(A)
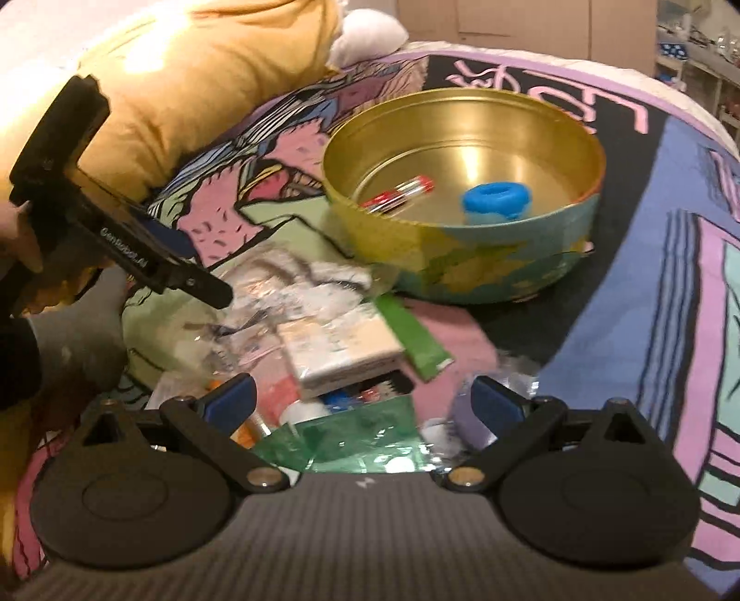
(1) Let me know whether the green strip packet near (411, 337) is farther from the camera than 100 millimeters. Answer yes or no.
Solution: yes
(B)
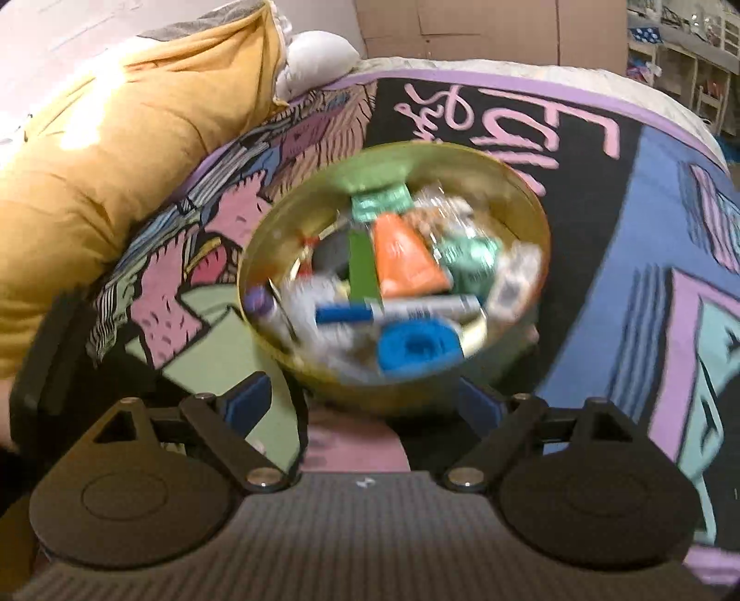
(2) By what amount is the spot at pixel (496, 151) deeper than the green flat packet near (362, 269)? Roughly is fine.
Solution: approx. 155 millimeters
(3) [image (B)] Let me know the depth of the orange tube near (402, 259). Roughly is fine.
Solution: approx. 263 millimeters
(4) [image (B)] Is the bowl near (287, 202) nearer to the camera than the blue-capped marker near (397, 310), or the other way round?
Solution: the blue-capped marker
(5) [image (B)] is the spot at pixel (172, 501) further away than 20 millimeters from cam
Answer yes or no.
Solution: yes
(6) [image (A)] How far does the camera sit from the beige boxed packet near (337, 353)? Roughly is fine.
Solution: approx. 216 millimeters
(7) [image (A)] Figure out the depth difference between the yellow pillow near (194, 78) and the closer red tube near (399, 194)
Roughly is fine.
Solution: approx. 100 millimeters
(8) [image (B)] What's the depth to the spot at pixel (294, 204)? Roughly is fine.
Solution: approx. 351 millimeters
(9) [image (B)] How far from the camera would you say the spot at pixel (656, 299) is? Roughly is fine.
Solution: approx. 224 millimeters
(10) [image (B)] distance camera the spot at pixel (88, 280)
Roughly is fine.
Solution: approx. 419 millimeters
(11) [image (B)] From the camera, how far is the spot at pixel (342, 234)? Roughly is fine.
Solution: approx. 344 millimeters
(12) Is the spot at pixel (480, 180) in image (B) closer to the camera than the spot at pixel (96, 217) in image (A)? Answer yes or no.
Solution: no
